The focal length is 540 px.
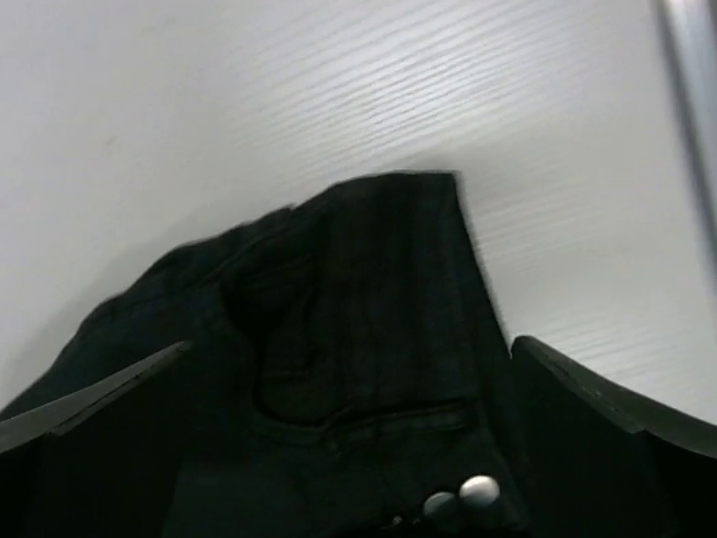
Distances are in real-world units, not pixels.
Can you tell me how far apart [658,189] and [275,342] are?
18.0cm

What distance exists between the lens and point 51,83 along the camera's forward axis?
0.787ft

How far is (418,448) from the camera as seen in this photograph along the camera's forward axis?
0.790 feet

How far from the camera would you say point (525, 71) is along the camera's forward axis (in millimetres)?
222

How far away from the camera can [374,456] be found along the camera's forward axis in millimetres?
244

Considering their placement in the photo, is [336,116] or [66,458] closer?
[66,458]

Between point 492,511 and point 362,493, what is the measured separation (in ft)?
0.196

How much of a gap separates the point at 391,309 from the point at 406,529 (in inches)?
4.14

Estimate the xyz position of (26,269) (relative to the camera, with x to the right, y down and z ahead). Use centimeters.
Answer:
(-15.7, 0.0, 25.9)

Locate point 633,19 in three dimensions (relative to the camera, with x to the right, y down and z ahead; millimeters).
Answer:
(111, -101, 215)

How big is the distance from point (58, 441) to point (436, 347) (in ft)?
0.559

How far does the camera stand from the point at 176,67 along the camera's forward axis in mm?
234

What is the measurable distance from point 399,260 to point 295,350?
0.203 feet

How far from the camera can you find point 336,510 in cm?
25.1

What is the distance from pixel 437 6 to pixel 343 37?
0.040m

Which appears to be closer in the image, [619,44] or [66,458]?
[66,458]

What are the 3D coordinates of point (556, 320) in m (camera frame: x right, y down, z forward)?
(0.090, 0.023, 0.242)

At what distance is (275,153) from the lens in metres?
0.238

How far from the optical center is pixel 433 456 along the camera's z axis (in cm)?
24.1

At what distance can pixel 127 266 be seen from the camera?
0.254 metres

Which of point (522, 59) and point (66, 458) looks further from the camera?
point (522, 59)
